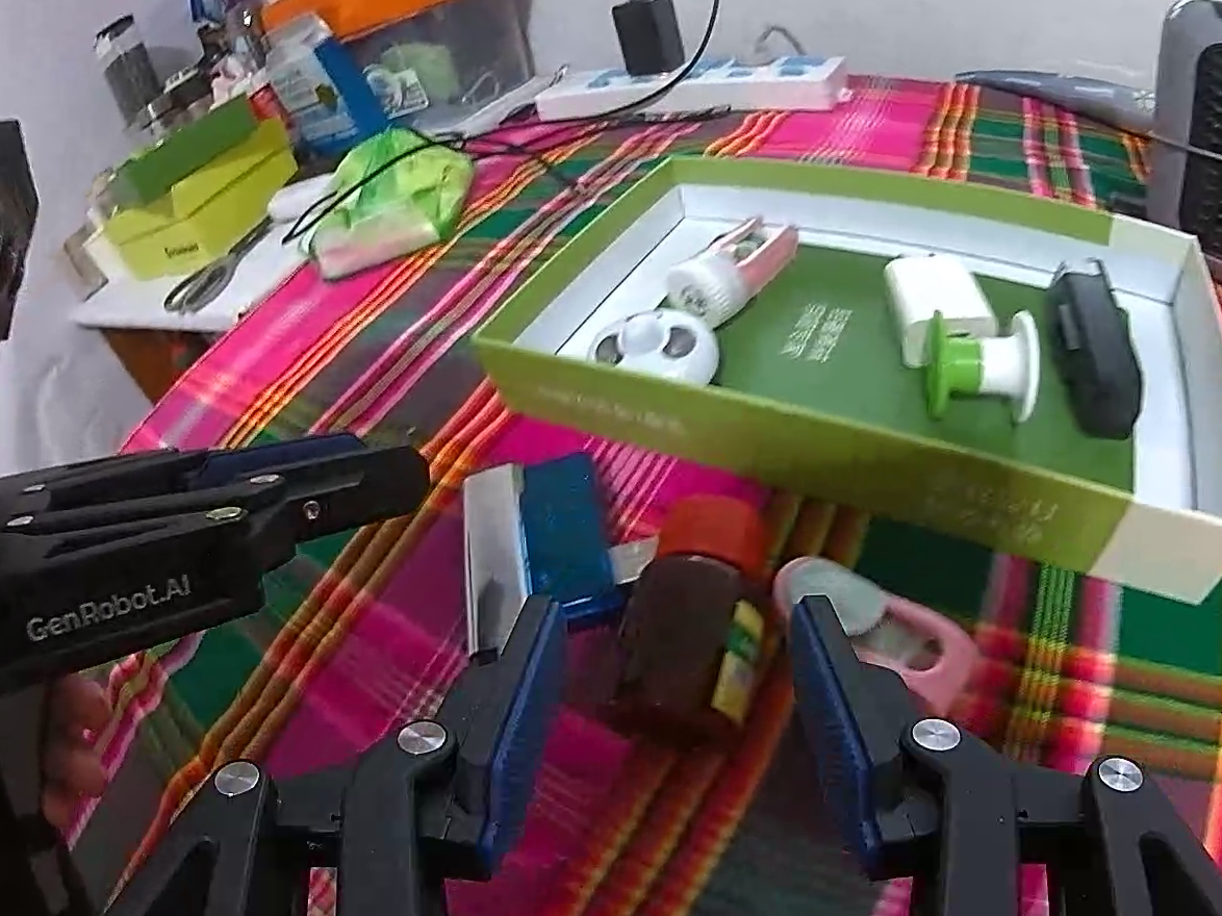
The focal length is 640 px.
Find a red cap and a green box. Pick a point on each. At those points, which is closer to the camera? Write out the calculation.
Red cap: at (713, 527), depth ~ 14.9 cm
Green box: at (1157, 517), depth ~ 11.7 cm
Comparison: 11.7 < 14.9
Closer: green box
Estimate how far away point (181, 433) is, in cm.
28.8
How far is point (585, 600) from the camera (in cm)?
15.9
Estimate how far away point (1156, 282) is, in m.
0.199
